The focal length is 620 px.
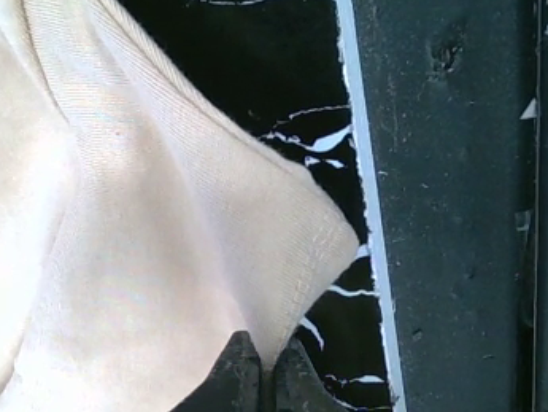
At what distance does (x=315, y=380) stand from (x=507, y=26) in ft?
0.309

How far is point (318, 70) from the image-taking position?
0.485ft

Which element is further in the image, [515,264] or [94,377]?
[94,377]

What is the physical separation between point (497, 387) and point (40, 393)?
162 mm

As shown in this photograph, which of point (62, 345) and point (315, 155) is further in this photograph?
point (62, 345)

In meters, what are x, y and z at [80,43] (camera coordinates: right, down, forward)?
(-0.047, -0.039, 0.155)

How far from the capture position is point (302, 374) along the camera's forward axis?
4.38 inches

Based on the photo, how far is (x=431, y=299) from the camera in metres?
0.188

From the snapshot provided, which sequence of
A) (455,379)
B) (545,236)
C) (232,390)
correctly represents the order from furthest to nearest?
(455,379)
(545,236)
(232,390)

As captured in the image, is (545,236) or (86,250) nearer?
(545,236)

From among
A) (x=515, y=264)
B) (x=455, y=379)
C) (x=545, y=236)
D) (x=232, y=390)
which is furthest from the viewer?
(x=455, y=379)

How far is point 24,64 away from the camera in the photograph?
163 millimetres

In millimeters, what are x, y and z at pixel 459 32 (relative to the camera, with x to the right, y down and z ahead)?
(44, -41, 151)

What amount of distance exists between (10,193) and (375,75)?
0.113 meters

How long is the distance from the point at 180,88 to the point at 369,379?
104 mm

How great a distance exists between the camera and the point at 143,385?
0.682 feet

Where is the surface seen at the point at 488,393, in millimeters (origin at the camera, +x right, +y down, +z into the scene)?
(71, 62, 200)

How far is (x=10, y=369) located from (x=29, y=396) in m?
0.013

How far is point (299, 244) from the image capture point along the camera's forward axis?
0.142 meters

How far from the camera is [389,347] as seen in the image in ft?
0.604

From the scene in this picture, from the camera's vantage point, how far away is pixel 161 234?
17.9 centimetres

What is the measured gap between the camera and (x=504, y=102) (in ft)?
0.509

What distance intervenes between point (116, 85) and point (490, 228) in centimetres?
10.7
